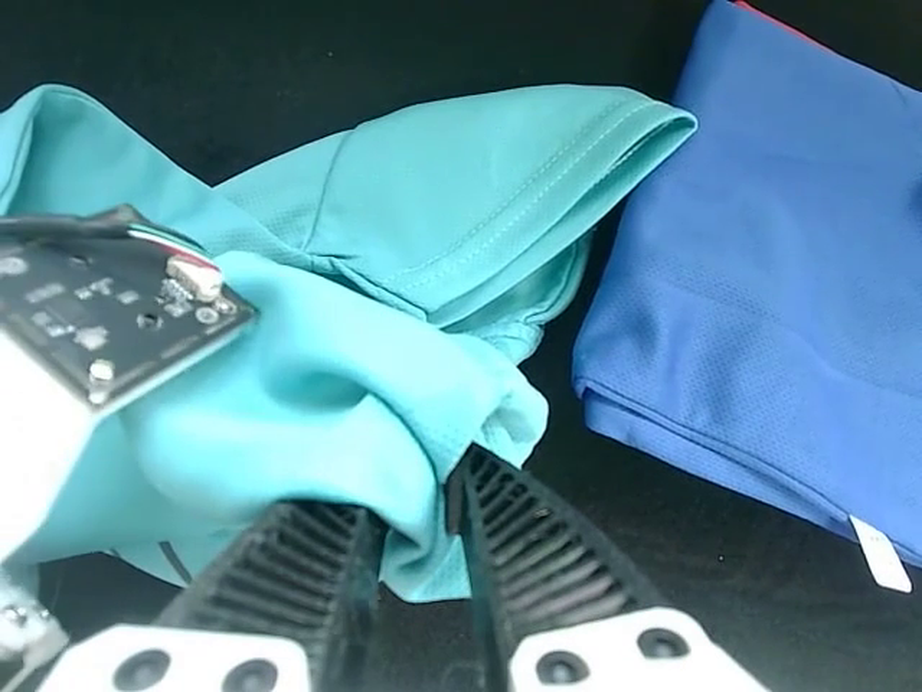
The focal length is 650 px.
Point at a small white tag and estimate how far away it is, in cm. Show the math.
Location: (888, 570)
Edge pixels: (864, 522), (899, 592)
Apparent span = √((899 - 864)² + (592 - 522)²) = 78 px
Real span ≈ 2.1 cm
Depth = focal length × real span / apparent span = 650 × 2.1 / 78 = 17.5 cm
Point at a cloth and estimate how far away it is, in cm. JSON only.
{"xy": [751, 339], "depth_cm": 19.7}
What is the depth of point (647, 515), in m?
0.23
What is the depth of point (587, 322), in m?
0.21
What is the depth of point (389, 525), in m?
0.12
